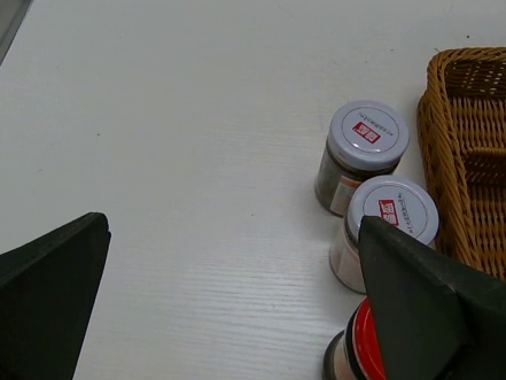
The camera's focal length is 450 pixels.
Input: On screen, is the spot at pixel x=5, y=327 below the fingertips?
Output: yes
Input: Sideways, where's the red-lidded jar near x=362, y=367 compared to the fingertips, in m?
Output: right by 0.064 m
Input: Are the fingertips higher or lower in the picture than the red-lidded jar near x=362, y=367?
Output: higher
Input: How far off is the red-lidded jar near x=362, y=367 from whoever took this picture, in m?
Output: about 0.230 m
